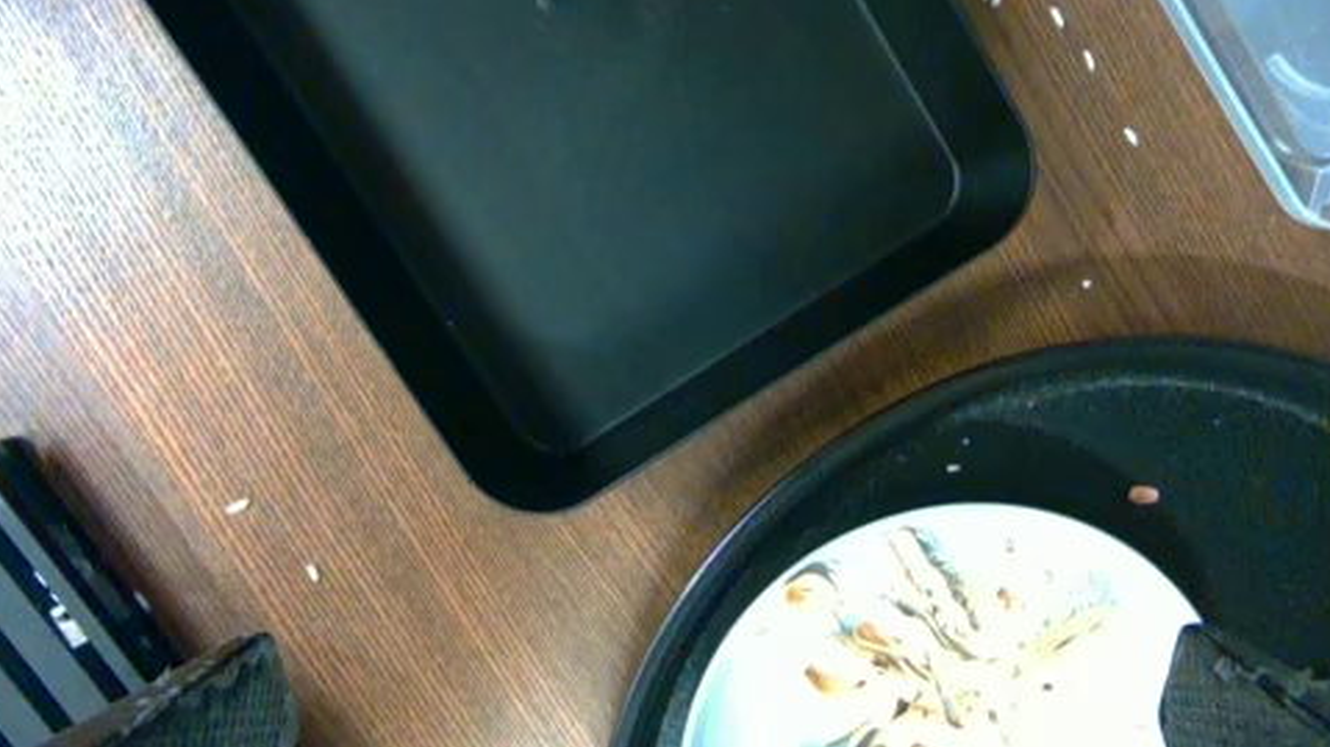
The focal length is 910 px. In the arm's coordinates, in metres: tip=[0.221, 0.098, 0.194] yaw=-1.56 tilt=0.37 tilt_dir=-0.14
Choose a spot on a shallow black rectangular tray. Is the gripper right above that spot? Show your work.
Shallow black rectangular tray: pixel (570, 168)
Where the gripper would land: (696, 414)
Error right in the picture ~ -0.041 m
Error up in the picture ~ 0.077 m
Picture right, in the arm's axes = (cos(yaw), sin(yaw)) = (cos(-1.56), sin(-1.56)) = (0.011, -1.000)
Picture up, in the arm's axes = (-sin(yaw), cos(yaw)) = (1.000, 0.011)
Move = error right * picture right + error up * picture up = -0.041 * (0.011, -1.000) + 0.077 * (1.000, 0.011) = (0.077, 0.042) m
Target = tip + move = (0.221, 0.098) + (0.077, 0.042) = (0.298, 0.140) m
Distance to move = sqrt(0.077**2 + 0.042**2) = 0.088 m
Lined up (within 0.02 m)? 0.088 >= 0.02, so no
